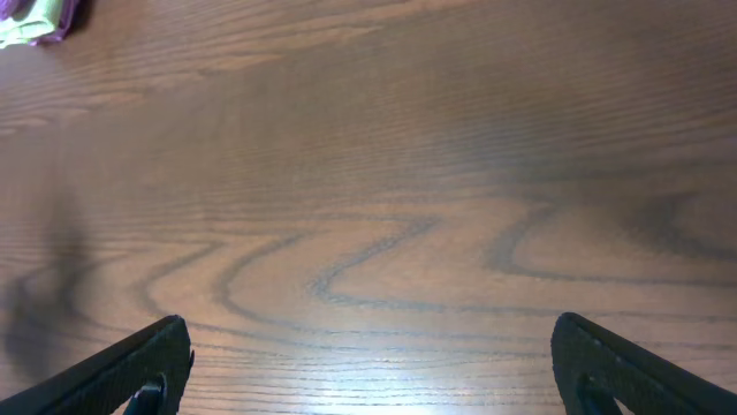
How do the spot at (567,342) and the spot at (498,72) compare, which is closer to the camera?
the spot at (567,342)
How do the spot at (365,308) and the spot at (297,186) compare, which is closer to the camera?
the spot at (365,308)
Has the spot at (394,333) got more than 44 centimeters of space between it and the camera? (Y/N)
N
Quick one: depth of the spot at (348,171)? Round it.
31 centimeters
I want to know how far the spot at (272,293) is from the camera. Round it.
31 centimeters
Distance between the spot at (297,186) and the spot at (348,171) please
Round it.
5 centimeters
